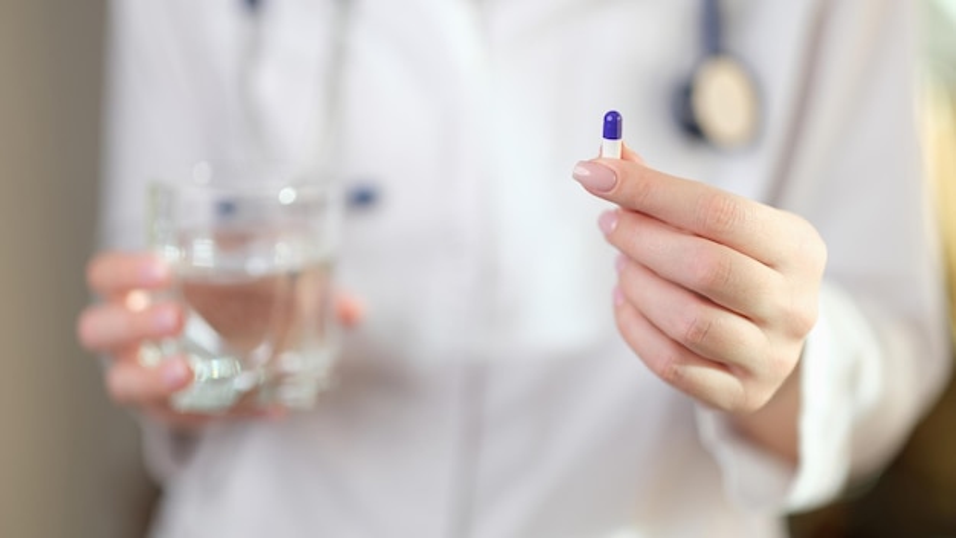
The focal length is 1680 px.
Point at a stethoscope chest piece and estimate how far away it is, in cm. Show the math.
Position in the image: (724, 103)
Edge pixels: (712, 55), (735, 147)
Size in pixels = √((735 - 712)² + (147 - 55)²) = 95 px
Physical size ≈ 4.0 cm
Distance from the camera = focal length · physical size / size in pixels = 1680 · 4.0 / 95 = 70.7 cm
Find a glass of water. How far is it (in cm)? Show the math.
Position in the image: (248, 285)
Edge pixels: (239, 165), (260, 404)
Size in pixels = √((260 - 239)² + (404 - 165)²) = 240 px
Physical size ≈ 10.0 cm
Distance from the camera = focal length · physical size / size in pixels = 1680 · 10.0 / 240 = 70.0 cm
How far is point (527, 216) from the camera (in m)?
0.778
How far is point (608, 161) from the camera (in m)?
0.495
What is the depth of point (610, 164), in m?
0.495
